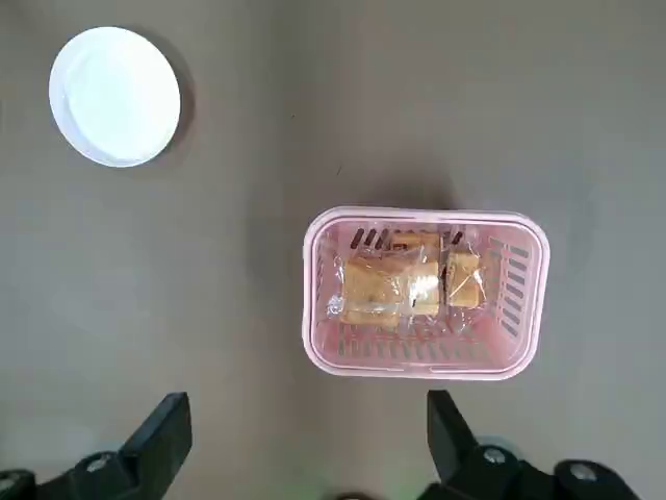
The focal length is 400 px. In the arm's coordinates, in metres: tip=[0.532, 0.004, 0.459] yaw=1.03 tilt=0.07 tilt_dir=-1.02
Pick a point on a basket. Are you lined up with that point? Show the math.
Basket: pixel (426, 293)
Where the gripper would land: (339, 236)
Gap right in the picture ≈ 0.109 m
Gap up in the picture ≈ -0.059 m
Picture right, in the arm's axes = (cos(yaw), sin(yaw)) = (cos(1.03), sin(1.03)) = (0.515, 0.857)
Picture up, in the arm's axes = (-sin(yaw), cos(yaw)) = (-0.857, 0.515)
Move = gap right × picture right + gap up × picture up = 0.109 × (0.515, 0.857) + (-0.059) × (-0.857, 0.515) = (0.107, 0.063) m
Goal = tip + move = (0.532, 0.004) + (0.107, 0.063) = (0.639, 0.067) m
Distance to move = √(0.107² + 0.063²) = 0.124 m
Lined up (within 0.02 m)? 0.124 ≥ 0.02, so no
